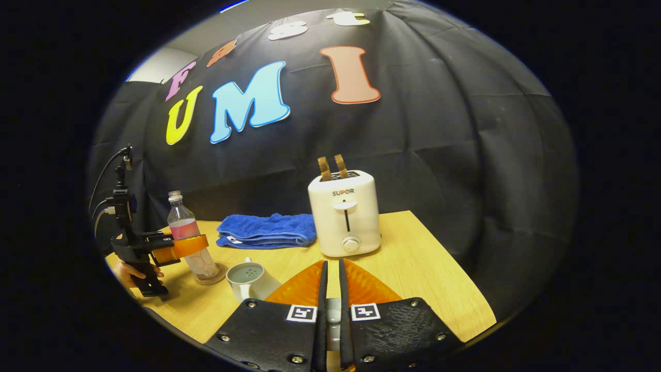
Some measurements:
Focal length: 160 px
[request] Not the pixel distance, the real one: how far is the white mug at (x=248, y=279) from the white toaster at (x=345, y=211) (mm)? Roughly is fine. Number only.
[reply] 188
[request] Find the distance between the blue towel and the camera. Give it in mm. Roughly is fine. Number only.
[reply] 386
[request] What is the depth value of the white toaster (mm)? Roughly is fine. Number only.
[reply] 267
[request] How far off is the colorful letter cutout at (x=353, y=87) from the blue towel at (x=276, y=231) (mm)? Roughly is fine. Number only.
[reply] 538
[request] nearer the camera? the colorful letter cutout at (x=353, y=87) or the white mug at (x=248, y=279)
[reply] white mug
